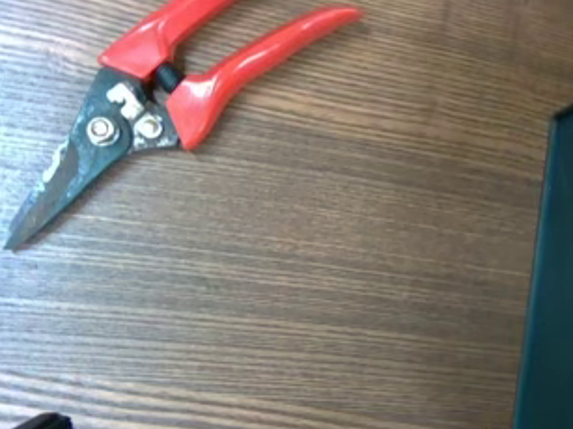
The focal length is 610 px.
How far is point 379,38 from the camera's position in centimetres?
27.5

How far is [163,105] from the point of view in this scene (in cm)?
25.5

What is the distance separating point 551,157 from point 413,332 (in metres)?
0.106

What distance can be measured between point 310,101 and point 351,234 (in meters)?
0.061

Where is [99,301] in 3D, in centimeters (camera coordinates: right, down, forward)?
(-7.4, 3.5, 25.5)

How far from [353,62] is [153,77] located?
0.282 feet

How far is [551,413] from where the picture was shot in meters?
0.236

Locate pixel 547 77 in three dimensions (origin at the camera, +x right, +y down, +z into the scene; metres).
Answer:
(0.126, -0.067, 0.280)

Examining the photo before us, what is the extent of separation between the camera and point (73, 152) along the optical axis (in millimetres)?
251

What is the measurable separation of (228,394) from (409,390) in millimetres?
78

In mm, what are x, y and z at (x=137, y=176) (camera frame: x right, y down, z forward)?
(-60, -16, 261)

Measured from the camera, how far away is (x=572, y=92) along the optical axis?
0.281 m

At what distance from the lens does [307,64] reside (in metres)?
0.271

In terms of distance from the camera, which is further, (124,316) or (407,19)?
(407,19)

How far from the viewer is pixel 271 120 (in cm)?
26.7

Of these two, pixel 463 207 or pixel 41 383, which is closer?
pixel 41 383

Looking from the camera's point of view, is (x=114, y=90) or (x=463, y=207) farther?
(x=463, y=207)

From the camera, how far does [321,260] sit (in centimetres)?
26.3

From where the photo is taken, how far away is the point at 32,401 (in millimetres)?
250

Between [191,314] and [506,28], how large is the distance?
196mm

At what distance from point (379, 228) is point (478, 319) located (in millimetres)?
62
